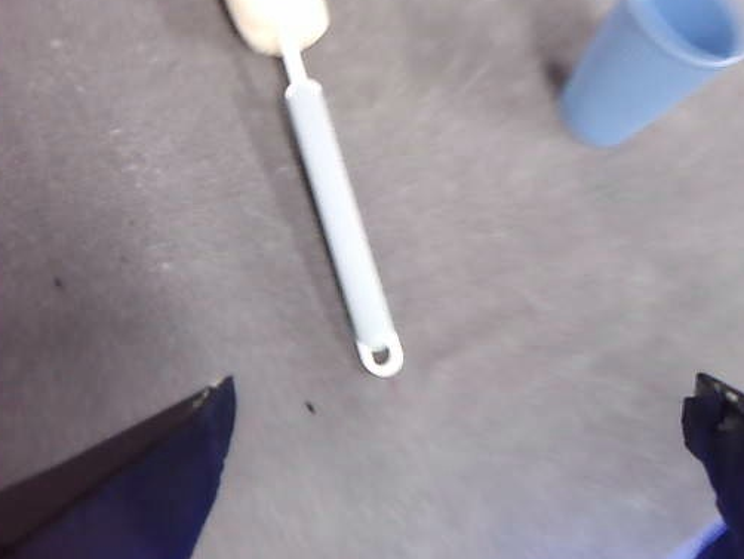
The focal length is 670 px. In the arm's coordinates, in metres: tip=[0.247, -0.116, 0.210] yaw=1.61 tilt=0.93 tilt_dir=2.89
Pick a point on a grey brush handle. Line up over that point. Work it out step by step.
Grey brush handle: at (375, 337)
Where the gripper would land: (306, 537)
Error right in the picture ≈ 0.022 m
Error up in the picture ≈ 0.092 m
Picture right, in the arm's axes = (cos(yaw), sin(yaw)) = (cos(1.61), sin(1.61)) = (-0.039, 0.999)
Picture up, in the arm's axes = (-sin(yaw), cos(yaw)) = (-0.999, -0.039)
Move = error right × picture right + error up × picture up = 0.022 × (-0.039, 0.999) + 0.092 × (-0.999, -0.039) = (-0.093, 0.018) m
New position = tip + move = (0.247, -0.116) + (-0.093, 0.018) = (0.154, -0.098) m
Distance to move = √((-0.093)² + 0.018²) = 0.095 m
Already lined up (within 0.02 m)? 0.095 ≥ 0.02, so no
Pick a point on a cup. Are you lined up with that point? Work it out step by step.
Cup: at (695, 11)
Where the gripper would land: (306, 537)
Error right in the picture ≈ 0.204 m
Error up in the picture ≈ 0.317 m
Picture right, in the arm's axes = (cos(yaw), sin(yaw)) = (cos(1.61), sin(1.61)) = (-0.039, 0.999)
Picture up, in the arm's axes = (-sin(yaw), cos(yaw)) = (-0.999, -0.039)
Move = error right × picture right + error up × picture up = 0.204 × (-0.039, 0.999) + 0.317 × (-0.999, -0.039) = (-0.325, 0.191) m
New position = tip + move = (0.247, -0.116) + (-0.325, 0.191) = (-0.078, 0.075) m
Distance to move = √((-0.325)² + 0.191²) = 0.377 m
Lined up (within 0.02 m)? 0.377 ≥ 0.02, so no
